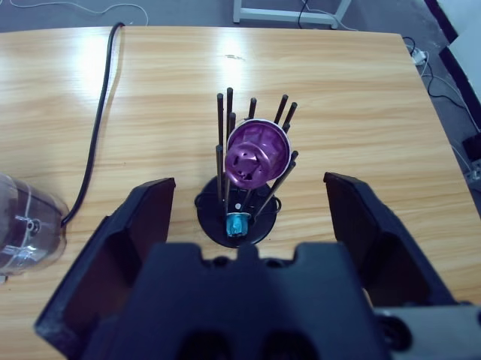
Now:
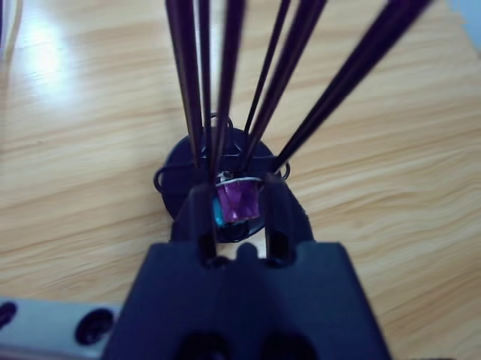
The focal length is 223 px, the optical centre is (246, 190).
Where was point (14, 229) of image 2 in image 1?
[100, 217]
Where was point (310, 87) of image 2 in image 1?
[307, 150]
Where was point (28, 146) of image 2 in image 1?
[116, 165]
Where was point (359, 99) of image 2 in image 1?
[341, 163]
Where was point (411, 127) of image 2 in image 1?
[377, 188]
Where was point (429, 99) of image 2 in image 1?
[395, 169]
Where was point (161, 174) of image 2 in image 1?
[200, 197]
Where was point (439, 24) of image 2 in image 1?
[416, 112]
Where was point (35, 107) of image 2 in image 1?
[124, 140]
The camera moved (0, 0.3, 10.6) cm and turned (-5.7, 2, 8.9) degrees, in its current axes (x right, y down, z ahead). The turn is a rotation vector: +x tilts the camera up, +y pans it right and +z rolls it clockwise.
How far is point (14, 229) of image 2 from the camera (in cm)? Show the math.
Same point in image 1: (100, 217)
Lens distortion: too large to triangulate
Estimated depth ≈ 18.3 cm
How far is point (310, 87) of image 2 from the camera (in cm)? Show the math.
Same point in image 1: (307, 150)
Lens distortion: small
Corrected for the turn = (307, 150) rotated by (5.7, -2, -8.9) degrees = (291, 119)
Disparity in y = 119 - 87 = 32 px
Pixels from centre = 119 - 190 = -71 px
Depth = (focal length * move down - pixels from centre * move ahead) / disparity = (223 * 0.3 - (-71) * 10.6) / 32 = (66.9 - (-752.6)) / 32 = 819.5 / 32 = 25.6 cm
